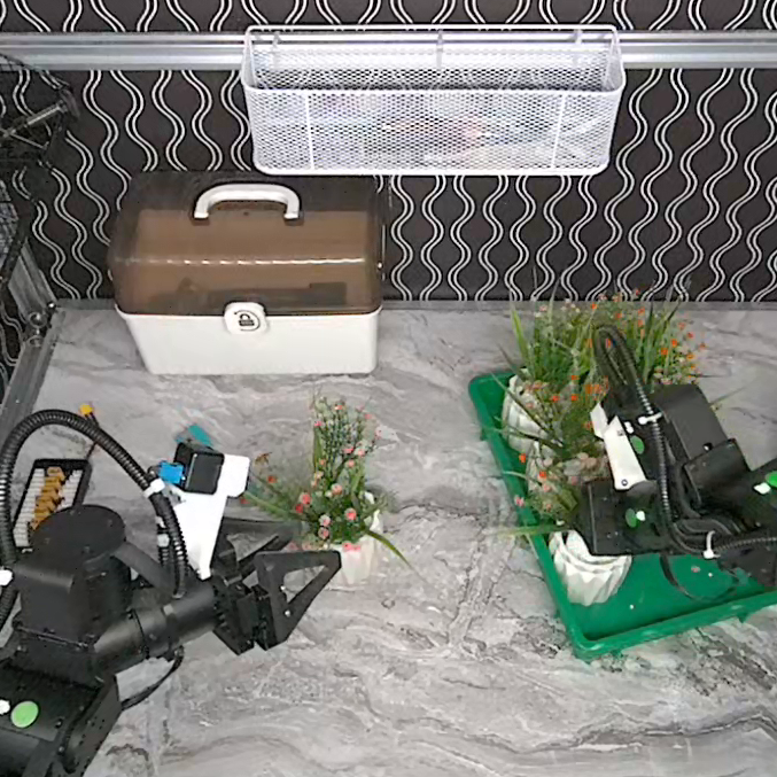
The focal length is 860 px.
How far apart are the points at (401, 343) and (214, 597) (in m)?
0.624
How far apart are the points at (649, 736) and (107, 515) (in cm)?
59.0
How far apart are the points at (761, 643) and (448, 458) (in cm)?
40.6
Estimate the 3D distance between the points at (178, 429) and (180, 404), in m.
0.040
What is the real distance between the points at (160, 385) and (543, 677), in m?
0.613
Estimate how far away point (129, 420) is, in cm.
110.1
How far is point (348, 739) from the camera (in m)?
0.853
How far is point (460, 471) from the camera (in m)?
1.053
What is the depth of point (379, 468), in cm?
105.8
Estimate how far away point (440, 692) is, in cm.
88.5
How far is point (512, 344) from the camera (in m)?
1.022
